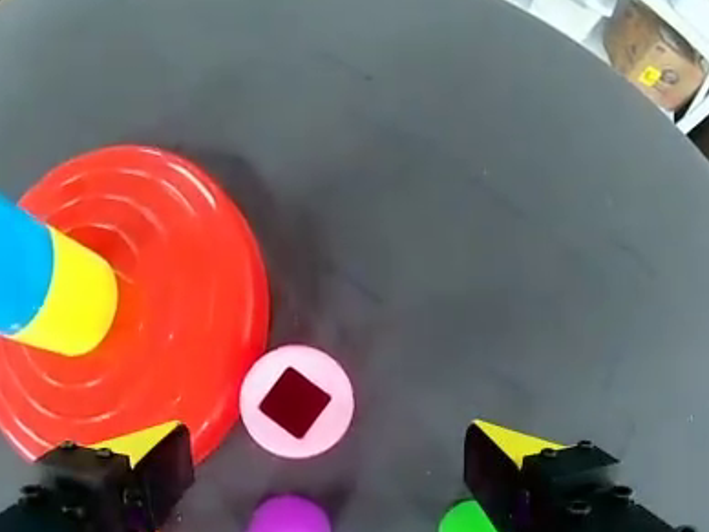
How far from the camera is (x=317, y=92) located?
209mm

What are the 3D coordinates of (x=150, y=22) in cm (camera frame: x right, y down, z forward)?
(-15.4, -19.3, 22.6)

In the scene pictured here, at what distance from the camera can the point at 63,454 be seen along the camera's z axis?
2.50 inches

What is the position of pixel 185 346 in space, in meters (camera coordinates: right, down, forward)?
(-0.066, 0.031, 0.140)

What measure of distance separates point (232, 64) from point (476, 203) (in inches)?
6.67

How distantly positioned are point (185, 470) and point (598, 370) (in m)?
0.199

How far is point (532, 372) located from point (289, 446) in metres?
0.125

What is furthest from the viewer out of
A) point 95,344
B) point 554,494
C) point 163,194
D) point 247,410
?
point 163,194

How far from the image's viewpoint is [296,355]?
0.115m

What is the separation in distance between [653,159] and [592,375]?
0.602ft

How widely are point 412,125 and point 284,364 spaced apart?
0.154 meters

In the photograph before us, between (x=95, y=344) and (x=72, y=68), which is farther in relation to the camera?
(x=72, y=68)

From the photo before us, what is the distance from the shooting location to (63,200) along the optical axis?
153mm

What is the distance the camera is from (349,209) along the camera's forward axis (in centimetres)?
18.7

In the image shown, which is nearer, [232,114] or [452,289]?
[452,289]

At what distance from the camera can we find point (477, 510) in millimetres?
138

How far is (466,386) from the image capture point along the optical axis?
0.546 feet

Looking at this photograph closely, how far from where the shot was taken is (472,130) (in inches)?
8.26

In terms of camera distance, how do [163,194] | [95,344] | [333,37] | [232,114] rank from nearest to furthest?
[95,344] → [163,194] → [232,114] → [333,37]

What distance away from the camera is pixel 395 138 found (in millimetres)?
203

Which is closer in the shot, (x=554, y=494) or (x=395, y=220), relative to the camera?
(x=554, y=494)

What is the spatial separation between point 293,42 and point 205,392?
0.214 meters

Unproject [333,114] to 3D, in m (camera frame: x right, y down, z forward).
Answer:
(-0.011, -0.085, 0.205)
